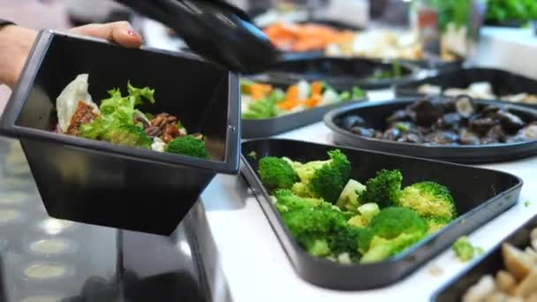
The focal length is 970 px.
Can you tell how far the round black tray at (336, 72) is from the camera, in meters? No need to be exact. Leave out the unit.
1.66
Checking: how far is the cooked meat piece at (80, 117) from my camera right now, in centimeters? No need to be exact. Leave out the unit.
96
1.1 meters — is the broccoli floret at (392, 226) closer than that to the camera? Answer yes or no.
yes
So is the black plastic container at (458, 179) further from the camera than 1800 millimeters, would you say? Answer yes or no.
no
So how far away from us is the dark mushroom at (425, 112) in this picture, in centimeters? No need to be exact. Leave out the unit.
119
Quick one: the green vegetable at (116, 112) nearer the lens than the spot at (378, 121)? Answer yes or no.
yes
